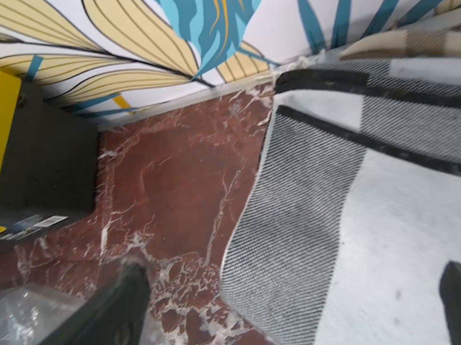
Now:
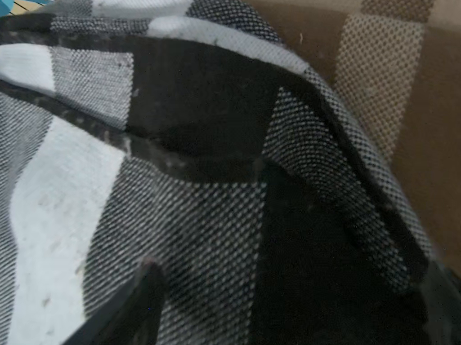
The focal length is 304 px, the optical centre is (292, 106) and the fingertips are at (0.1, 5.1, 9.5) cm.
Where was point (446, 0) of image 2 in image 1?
out of view
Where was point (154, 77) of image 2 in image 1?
out of view
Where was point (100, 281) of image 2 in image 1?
out of view
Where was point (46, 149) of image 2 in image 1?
[370, 174]
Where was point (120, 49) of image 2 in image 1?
out of view
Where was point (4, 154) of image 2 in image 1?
[306, 173]
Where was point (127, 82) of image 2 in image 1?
out of view
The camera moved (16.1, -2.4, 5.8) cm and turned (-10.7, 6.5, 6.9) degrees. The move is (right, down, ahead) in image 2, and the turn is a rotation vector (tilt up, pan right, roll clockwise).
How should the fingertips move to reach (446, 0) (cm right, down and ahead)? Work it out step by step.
Same point in image 1: out of view, so can't triangulate
Depth ≈ 12.5 cm
Right of the camera ≈ 6.4 cm
Down from the camera ≈ -4.1 cm
From the fingertips = (right, down, depth) − fingertips = (6.4, -4.1, 12.5) − (0.1, 5.1, 9.5) = (6.3, -9.2, 3.0) cm
Between the fingers? no
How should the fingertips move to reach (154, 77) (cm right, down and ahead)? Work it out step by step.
Same point in image 1: out of view, so can't triangulate
Depth ≈ 12.6 cm
Right of the camera = (x − centre x) × depth / focal length = (154 − 292) × 12.6 / 304 = -5.7 cm
Down from the camera = (y − centre y) × depth / focal length = (77 − 106) × 12.6 / 304 = -1.2 cm
From the fingertips = (right, down, depth) − fingertips = (-5.7, -1.2, 12.6) − (0.1, 5.1, 9.5) = (-5.8, -6.3, 3.1) cm
Between the fingers? no
